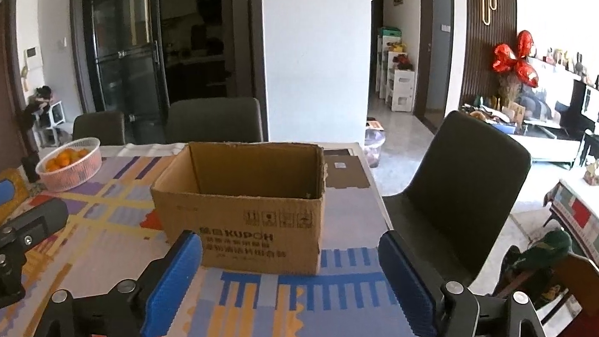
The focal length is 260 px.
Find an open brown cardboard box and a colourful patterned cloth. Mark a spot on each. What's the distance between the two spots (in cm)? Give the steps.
Open brown cardboard box: pixel (244, 220), depth ≈ 31.6 cm
Colourful patterned cloth: pixel (270, 326), depth ≈ 29.2 cm
Offset across the image ≈ 14.6 cm
Depth offset = 31.6 - 29.2 = 2.4 cm
Distance = sqrt(offset across the image^2 + depth offset^2) = sqrt(14.6^2 + 2.4^2) = 14.8 cm
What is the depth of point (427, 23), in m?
2.764
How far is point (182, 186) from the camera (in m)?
0.415
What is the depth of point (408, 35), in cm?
324.6
